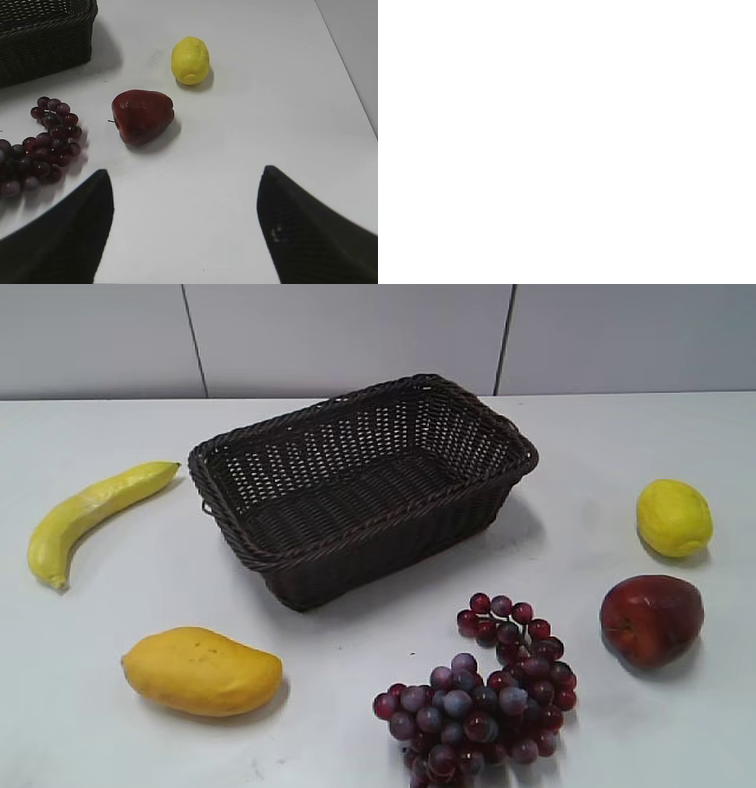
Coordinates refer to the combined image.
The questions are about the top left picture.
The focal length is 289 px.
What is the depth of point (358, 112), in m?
0.441
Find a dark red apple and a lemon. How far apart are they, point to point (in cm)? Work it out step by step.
Dark red apple: at (142, 116), depth ≈ 35.6 cm
Lemon: at (190, 61), depth ≈ 42.9 cm
Difference in the image plane ≈ 10.3 cm
Depth difference = 42.9 − 35.6 = 7.3 cm
Total distance = √(difference in the image plane² + depth difference²) = √(10.3² + 7.3²) = 12.6 cm
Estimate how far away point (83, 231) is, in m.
0.089
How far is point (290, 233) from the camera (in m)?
0.092
